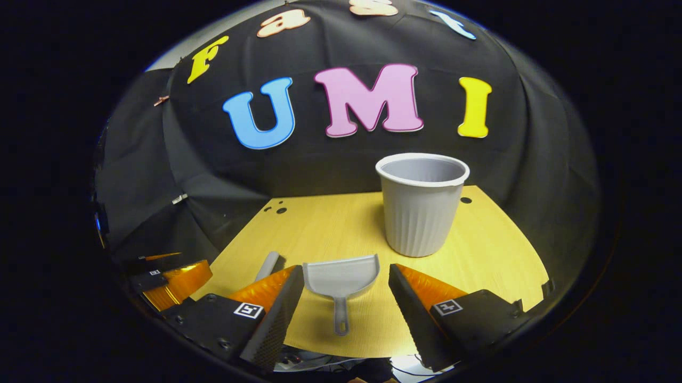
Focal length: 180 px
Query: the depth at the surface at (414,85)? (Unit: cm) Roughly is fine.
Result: It's about 45 cm away.
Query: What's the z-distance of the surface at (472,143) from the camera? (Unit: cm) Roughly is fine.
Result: About 55 cm.
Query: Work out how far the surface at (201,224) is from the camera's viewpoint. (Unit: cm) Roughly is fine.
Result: Its depth is about 74 cm.
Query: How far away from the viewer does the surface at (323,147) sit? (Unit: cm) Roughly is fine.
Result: Somewhere near 66 cm.
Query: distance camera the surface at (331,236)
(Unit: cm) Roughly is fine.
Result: 57 cm from the camera.
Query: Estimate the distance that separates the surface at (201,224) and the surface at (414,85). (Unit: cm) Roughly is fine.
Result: ~130 cm
